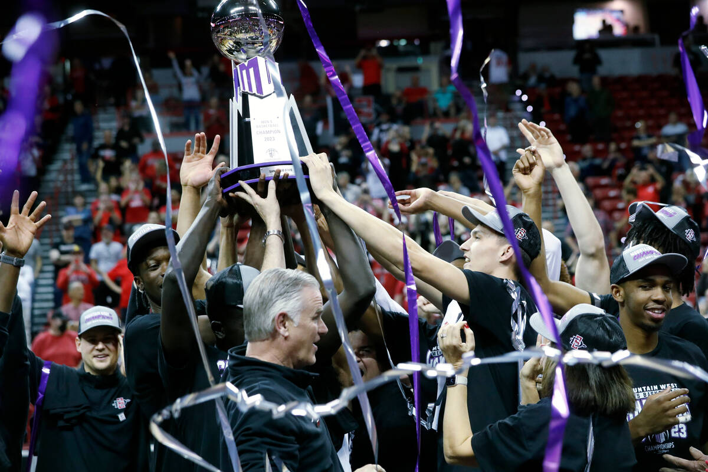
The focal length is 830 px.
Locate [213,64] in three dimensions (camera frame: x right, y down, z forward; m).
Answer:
(-2.94, -3.59, 17.27)

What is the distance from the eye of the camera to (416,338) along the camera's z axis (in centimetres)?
280

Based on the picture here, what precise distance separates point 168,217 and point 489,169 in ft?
3.30

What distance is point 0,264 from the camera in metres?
3.15

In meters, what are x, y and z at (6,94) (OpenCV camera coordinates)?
(-7.28, -2.98, 17.34)

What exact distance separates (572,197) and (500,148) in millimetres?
10915

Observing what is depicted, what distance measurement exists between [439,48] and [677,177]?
26.7 ft

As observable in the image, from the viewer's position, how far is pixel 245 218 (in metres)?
3.33

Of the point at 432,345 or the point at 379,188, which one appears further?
the point at 379,188

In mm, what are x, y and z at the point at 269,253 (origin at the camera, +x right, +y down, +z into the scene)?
(-304, 63, 2969)

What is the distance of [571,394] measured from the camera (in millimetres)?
2461

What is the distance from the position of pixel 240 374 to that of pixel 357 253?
2.19 ft

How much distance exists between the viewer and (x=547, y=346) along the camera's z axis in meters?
2.80

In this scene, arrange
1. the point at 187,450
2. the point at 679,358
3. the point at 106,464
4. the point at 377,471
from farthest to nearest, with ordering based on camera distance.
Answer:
the point at 106,464
the point at 679,358
the point at 377,471
the point at 187,450

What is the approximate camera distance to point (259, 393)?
2336 millimetres

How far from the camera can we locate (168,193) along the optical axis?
252 cm

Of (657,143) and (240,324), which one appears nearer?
(240,324)

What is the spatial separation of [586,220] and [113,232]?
30.5 ft

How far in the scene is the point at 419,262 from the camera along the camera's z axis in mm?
2865

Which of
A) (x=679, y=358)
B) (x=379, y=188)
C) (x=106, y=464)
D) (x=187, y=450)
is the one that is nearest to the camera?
(x=187, y=450)

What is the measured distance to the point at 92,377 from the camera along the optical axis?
13.8 feet

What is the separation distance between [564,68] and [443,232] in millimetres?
11965

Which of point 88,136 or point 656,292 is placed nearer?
point 656,292
